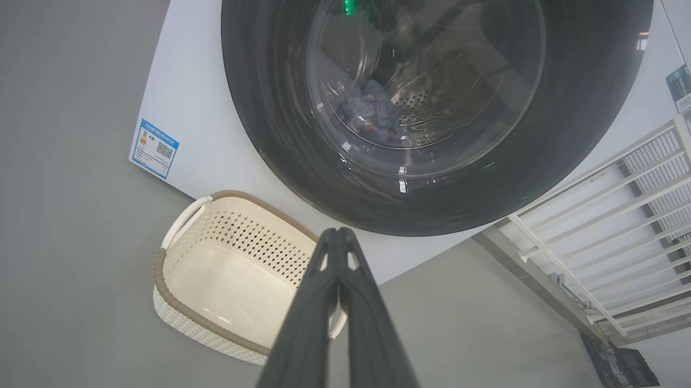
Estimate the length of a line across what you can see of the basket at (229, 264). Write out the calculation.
True span ≈ 22.9 cm
Opposite edges: (196, 340), (258, 200)
Span in pixels = √((258 - 196)² + (340 - 200)²) = 153 px
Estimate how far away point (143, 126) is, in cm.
43.6
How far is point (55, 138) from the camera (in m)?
0.44
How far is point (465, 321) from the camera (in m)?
0.89
